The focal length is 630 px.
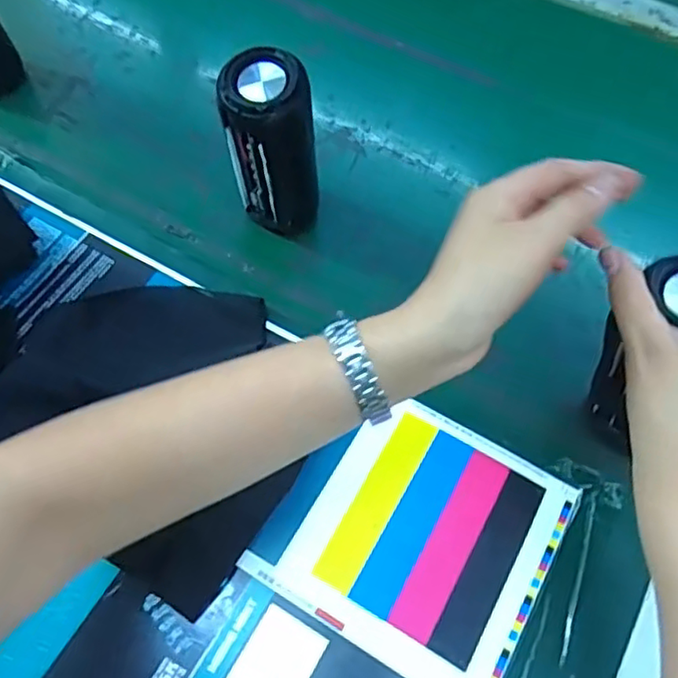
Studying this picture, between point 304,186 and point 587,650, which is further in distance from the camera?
point 304,186

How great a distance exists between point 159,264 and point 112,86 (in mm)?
231

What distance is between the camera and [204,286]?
489mm

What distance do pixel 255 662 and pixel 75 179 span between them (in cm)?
42.6

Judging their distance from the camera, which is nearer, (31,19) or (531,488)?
(531,488)

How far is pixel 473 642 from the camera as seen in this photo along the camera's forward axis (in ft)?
1.228

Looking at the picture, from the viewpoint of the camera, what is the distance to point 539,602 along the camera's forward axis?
38.6cm

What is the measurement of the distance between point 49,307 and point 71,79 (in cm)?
26.0

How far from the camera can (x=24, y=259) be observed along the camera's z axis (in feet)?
1.517

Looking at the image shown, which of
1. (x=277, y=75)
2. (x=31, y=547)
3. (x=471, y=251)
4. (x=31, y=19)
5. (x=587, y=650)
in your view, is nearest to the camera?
(x=31, y=547)

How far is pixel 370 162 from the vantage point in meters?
0.570

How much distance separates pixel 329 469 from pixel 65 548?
0.184 meters

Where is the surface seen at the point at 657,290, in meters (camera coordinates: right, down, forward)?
(0.173, -0.026, 0.340)

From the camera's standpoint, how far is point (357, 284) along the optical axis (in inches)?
19.91

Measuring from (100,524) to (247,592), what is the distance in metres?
0.131

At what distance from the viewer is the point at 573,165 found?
0.333 meters

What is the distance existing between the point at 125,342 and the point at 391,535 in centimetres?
22.9

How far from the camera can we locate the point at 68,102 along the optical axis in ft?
1.979

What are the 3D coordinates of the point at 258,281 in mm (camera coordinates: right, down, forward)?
(-64, -46, 500)

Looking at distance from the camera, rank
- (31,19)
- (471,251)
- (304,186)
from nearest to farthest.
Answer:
(471,251) → (304,186) → (31,19)

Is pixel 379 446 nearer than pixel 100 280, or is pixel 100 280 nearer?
pixel 379 446

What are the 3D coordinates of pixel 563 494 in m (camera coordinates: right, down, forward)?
(0.150, 0.104, 0.417)

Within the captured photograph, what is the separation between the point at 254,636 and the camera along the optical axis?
1.232ft
